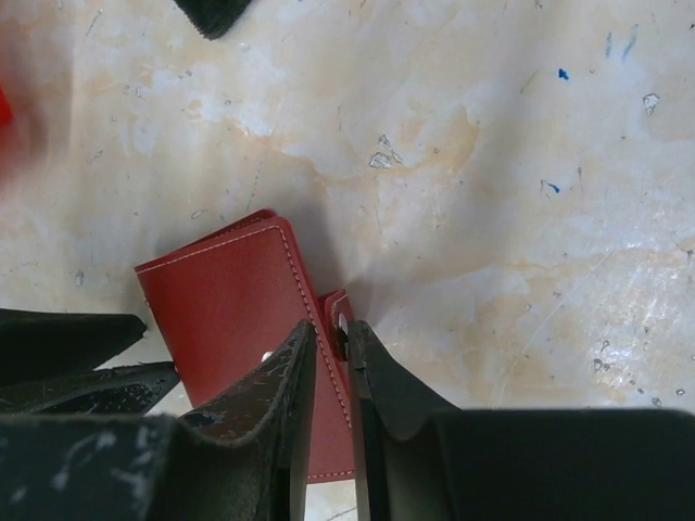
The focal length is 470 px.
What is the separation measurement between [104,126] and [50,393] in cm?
12.0

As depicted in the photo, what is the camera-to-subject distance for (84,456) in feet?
0.10

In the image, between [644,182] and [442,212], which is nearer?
[644,182]

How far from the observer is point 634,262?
0.15 meters

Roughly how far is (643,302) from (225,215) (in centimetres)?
15.8

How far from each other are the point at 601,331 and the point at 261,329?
0.389ft

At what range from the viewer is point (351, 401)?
112mm

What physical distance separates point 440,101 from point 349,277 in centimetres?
7.2

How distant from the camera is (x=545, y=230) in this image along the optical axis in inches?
6.07

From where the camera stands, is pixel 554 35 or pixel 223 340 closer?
pixel 554 35

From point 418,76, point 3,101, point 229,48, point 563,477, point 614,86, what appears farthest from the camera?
point 3,101

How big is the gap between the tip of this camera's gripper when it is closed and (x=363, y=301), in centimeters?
3.7

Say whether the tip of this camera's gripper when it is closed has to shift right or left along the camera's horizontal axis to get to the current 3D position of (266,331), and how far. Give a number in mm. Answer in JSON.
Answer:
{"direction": "left", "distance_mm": 26}

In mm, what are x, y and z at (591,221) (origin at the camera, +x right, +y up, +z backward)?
(77, 12, -149)

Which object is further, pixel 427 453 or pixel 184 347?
pixel 184 347

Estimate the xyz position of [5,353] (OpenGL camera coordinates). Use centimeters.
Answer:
(-13.7, -3.7, -18.5)

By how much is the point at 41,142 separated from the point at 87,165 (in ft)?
0.10

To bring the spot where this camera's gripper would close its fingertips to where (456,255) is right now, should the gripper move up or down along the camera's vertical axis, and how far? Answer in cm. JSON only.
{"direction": "up", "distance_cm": 2.3}

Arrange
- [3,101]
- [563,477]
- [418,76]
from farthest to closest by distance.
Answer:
[3,101] → [418,76] → [563,477]

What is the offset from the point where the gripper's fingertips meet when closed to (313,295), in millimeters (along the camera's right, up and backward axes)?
(-8, 9, -20)

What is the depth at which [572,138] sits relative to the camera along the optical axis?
5.75 inches

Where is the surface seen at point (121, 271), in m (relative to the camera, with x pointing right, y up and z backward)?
(-0.111, -0.006, -0.228)

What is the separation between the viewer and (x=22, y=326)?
0.608 ft

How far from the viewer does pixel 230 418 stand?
0.242ft

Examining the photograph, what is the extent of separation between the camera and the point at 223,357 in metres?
0.19

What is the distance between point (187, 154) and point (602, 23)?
0.16m

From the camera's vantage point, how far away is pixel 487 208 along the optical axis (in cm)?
16.0
